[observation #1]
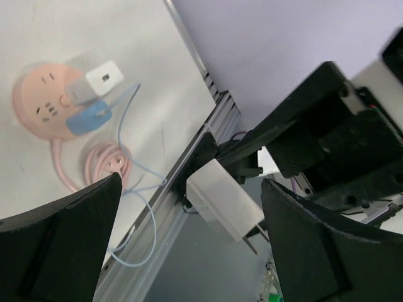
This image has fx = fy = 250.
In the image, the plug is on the left.
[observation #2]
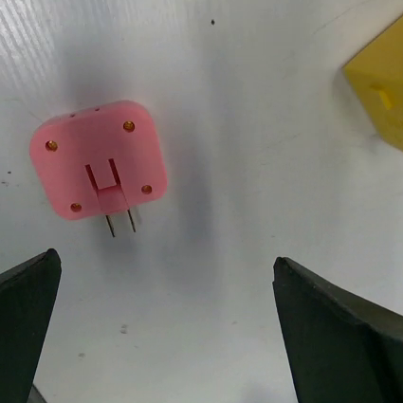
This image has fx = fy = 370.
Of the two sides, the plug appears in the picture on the left.
